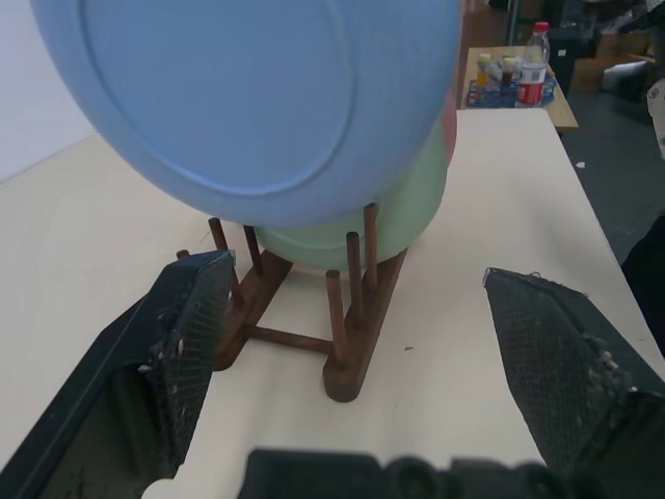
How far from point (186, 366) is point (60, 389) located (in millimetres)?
18

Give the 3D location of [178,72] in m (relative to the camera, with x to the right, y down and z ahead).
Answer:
(-0.053, -0.062, 0.141)

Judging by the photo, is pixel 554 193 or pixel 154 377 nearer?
pixel 154 377

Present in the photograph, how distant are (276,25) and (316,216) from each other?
3.12 inches

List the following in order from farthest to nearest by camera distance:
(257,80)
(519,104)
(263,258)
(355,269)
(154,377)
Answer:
(519,104) > (263,258) > (355,269) > (257,80) > (154,377)

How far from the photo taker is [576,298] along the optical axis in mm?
76

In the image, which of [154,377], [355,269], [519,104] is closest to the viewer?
[154,377]

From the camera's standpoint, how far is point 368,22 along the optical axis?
11.9cm

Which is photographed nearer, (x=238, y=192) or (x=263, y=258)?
(x=238, y=192)

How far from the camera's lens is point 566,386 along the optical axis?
7.0 cm

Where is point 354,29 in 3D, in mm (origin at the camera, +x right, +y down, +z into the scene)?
(7, -65, 120)

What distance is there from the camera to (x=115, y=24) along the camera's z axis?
0.432 feet

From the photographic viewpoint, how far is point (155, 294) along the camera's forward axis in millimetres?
72

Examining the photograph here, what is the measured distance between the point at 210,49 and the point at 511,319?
12.0 cm

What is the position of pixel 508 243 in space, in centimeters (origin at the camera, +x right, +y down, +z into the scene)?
(15.7, -0.7, 36.5)

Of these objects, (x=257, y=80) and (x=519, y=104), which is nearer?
(x=257, y=80)

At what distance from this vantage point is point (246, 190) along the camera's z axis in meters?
0.17

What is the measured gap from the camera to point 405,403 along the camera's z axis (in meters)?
0.25

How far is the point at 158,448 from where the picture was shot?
6.7 cm

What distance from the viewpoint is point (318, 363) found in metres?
0.28

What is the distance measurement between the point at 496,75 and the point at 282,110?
3.567 feet

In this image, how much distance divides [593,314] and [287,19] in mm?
112

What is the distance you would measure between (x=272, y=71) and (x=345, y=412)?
0.654ft
